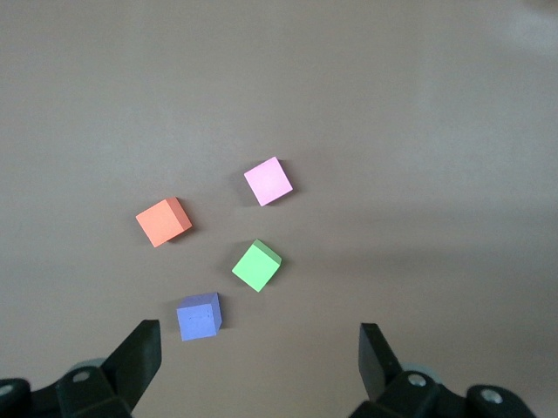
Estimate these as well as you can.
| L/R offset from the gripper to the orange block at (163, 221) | 7 inches left |
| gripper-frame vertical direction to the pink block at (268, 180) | up |
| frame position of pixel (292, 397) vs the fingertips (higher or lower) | lower |
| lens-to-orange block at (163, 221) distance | 22 inches |
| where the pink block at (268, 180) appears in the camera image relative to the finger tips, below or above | above |
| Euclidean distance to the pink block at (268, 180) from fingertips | 16 inches |
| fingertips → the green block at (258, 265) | 16 inches |
